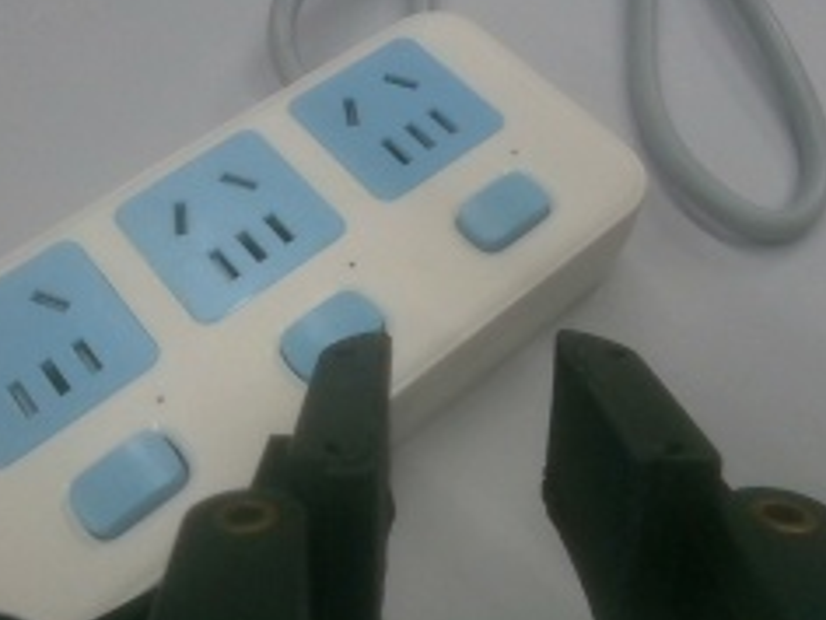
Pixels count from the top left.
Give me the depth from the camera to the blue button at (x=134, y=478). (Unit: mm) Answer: 124 mm
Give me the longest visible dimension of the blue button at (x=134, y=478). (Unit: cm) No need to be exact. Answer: 2 cm
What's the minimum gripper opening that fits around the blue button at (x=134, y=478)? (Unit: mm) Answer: 12 mm
